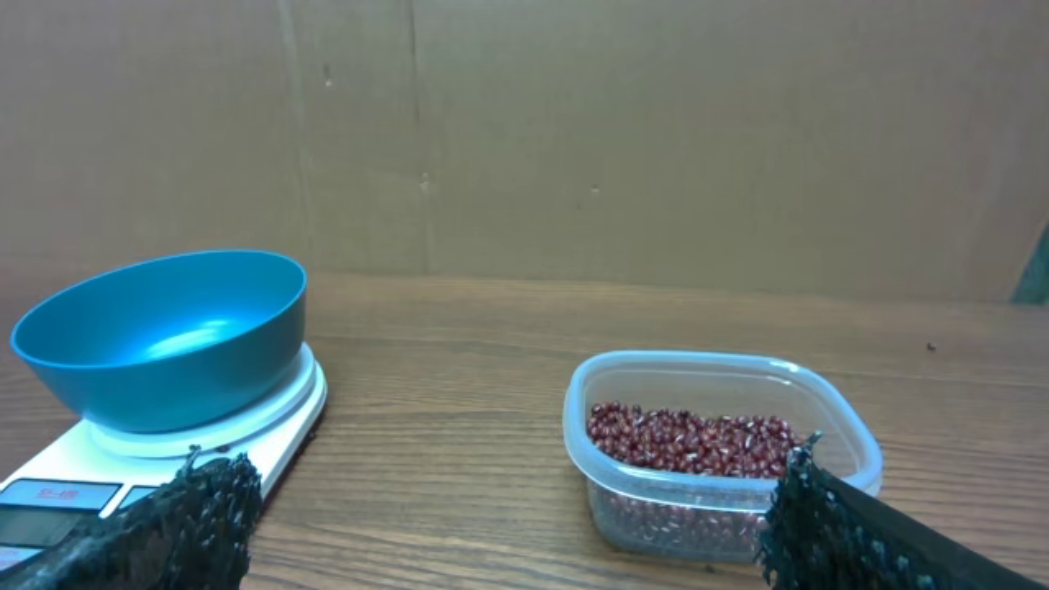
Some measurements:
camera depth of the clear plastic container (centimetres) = 26.4
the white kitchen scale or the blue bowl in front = white kitchen scale
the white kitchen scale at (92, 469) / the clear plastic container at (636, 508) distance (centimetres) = 32.2
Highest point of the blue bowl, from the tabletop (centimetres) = 10.4
